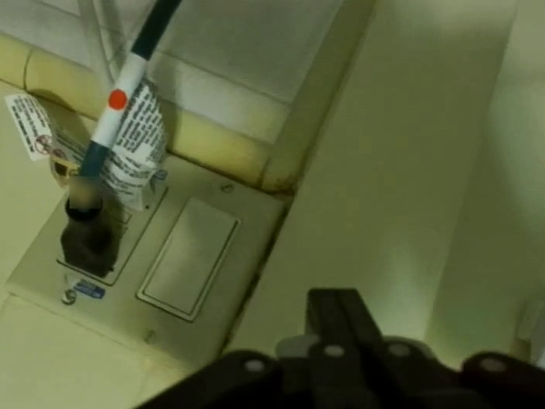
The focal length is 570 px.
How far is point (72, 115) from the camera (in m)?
0.34
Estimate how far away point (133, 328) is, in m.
0.28
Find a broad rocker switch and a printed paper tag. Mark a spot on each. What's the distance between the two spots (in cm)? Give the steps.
Broad rocker switch: pixel (190, 259), depth ≈ 30.0 cm
Printed paper tag: pixel (138, 143), depth ≈ 25.0 cm
Difference in the image plane ≈ 5.4 cm
Depth difference = 30.0 - 25.0 = 5.0 cm
Total distance = √(difference in the image plane² + depth difference²) = √(5.4² + 5.0²) = 7.4 cm
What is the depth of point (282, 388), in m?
0.12
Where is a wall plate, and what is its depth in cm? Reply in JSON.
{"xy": [231, 289], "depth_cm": 29.6}
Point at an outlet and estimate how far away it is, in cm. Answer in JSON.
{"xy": [132, 235], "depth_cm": 30.2}
